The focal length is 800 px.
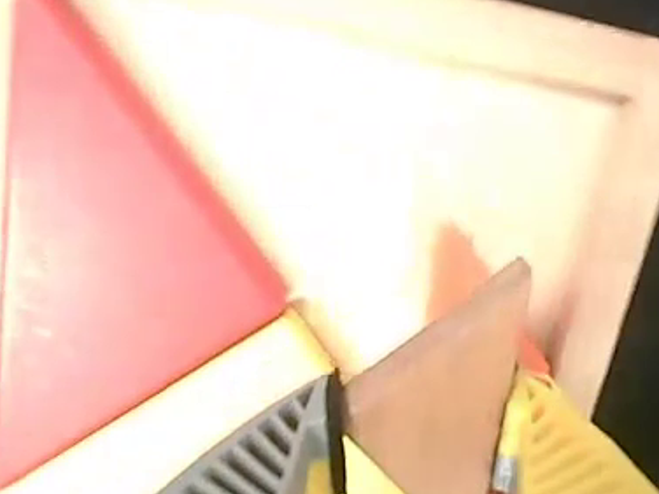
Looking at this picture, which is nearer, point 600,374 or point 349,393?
point 349,393

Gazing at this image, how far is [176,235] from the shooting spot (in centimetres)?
14.3

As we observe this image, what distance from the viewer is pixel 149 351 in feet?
0.492

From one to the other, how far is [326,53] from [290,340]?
0.053 meters

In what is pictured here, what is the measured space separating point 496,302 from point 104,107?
0.072 meters

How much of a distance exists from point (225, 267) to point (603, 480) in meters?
0.075

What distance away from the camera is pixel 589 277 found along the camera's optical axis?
0.477ft

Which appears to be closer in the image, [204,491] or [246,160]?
[204,491]

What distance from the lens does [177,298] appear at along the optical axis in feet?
0.481

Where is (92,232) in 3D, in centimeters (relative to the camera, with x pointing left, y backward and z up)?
(4.1, -14.4, 0.2)

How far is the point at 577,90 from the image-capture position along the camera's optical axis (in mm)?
136

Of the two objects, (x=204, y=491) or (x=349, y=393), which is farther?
(x=349, y=393)

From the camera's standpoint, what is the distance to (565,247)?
14.4 centimetres

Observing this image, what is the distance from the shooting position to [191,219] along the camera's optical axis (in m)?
0.142

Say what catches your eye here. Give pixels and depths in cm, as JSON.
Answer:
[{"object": "small brown triangle", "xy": [454, 363], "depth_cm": 12.1}, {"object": "large red triangle", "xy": [106, 239], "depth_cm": 14.4}]

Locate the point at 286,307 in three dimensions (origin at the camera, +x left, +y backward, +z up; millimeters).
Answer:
(8, -148, -11)

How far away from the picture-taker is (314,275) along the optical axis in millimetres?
147

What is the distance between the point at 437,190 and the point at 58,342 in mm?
74
